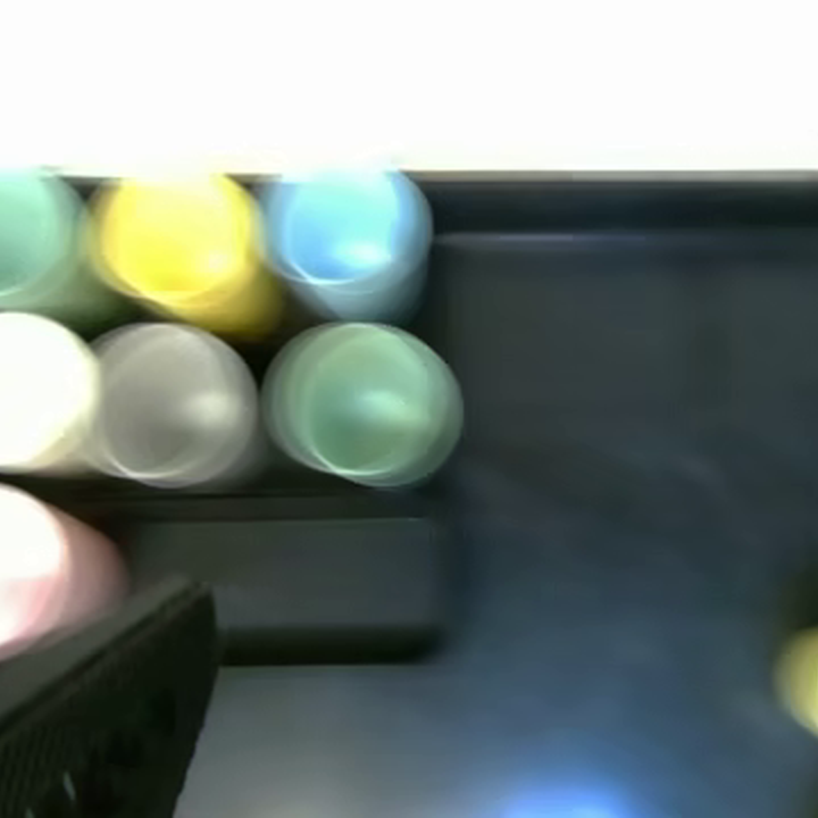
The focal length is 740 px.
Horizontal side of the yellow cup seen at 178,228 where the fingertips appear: right
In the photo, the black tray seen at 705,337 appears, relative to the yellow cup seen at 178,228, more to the right.
